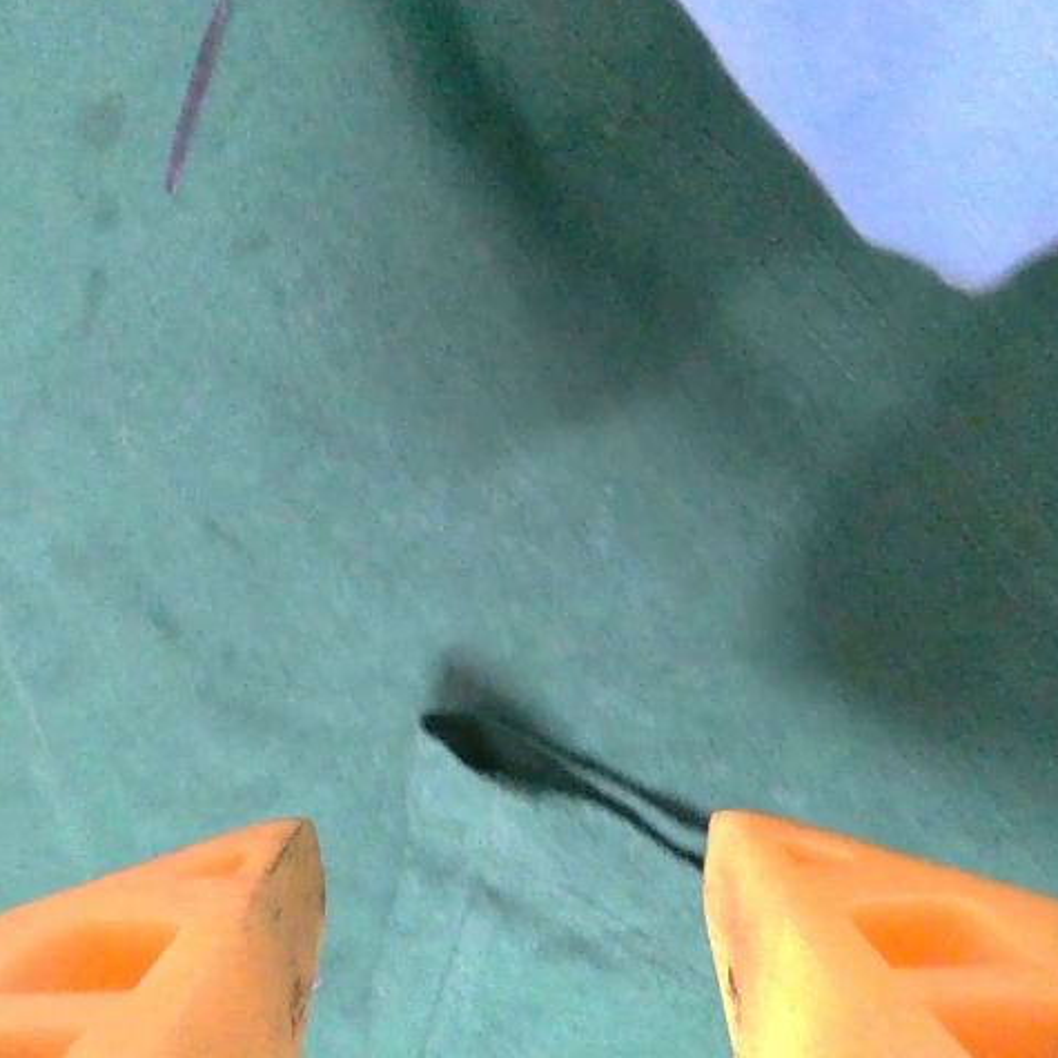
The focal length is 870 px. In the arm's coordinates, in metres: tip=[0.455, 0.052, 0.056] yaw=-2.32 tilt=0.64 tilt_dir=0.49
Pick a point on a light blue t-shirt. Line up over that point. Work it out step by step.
Light blue t-shirt: at (985, 101)
Spot straight below the gripper: (667, 715)
Gap right in the picture: about 0.038 m
Gap up in the picture: about 0.071 m
Picture right, in the arm's axes = (cos(yaw), sin(yaw)) = (cos(-2.32), sin(-2.32)) = (-0.681, -0.732)
Picture up, in the arm's axes = (-sin(yaw), cos(yaw)) = (0.732, -0.681)
Move = gap right * picture right + gap up * picture up = 0.038 * (-0.681, -0.732) + 0.071 * (0.732, -0.681) = (0.026, -0.076) m
Target = tip + move = (0.455, 0.052) + (0.026, -0.076) = (0.481, -0.024) m
Length of the move = sqrt(0.026^2 + (-0.076)^2) = 0.080 m
Lined up before the move (within 0.02 m)? 0.080 >= 0.02, so no
